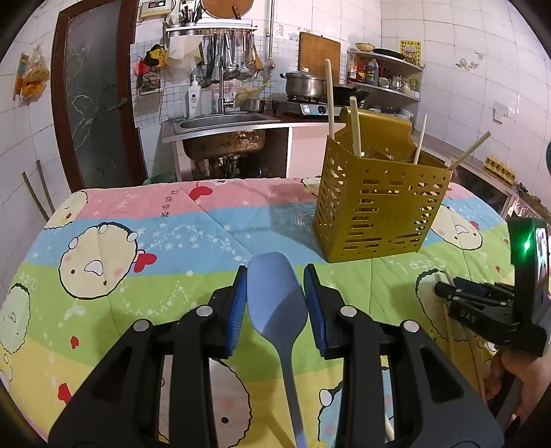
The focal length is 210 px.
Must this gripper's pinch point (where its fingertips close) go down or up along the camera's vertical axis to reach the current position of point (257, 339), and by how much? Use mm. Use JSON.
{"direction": "down", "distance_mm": 68}

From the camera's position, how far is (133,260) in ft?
0.708

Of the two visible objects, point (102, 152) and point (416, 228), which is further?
point (102, 152)

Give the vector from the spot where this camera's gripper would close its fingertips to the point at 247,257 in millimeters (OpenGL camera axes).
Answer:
(-31, -8, -106)

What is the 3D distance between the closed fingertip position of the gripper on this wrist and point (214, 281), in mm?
103

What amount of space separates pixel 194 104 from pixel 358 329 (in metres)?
1.431

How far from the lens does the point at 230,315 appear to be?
2.89 inches

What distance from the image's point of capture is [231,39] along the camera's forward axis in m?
0.990

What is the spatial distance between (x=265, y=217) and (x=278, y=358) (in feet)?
0.618

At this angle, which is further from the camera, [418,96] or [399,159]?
[418,96]

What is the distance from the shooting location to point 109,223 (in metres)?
0.263

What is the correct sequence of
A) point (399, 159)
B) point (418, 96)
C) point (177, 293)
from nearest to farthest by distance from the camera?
point (177, 293) → point (399, 159) → point (418, 96)

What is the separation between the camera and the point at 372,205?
0.199 m

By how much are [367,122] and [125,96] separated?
1.440 metres

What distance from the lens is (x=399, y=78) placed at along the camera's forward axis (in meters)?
1.352

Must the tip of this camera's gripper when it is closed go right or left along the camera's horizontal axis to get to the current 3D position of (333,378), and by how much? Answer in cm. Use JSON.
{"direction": "right", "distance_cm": 4.7}

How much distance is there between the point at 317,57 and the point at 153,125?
1359mm

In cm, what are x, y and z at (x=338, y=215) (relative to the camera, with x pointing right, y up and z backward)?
(6.5, 0.4, -21.1)

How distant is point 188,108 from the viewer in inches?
45.13

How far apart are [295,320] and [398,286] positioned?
17.3cm

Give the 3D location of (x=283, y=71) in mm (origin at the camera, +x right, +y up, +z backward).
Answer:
(64, 1104, -1310)

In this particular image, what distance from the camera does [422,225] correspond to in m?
0.230

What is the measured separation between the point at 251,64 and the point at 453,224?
1429 millimetres

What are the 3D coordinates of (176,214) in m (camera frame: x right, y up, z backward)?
(-0.147, 0.007, -0.293)

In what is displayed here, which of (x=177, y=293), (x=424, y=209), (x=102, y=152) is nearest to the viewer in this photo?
(x=177, y=293)

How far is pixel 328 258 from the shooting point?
0.786ft

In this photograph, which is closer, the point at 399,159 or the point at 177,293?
the point at 177,293
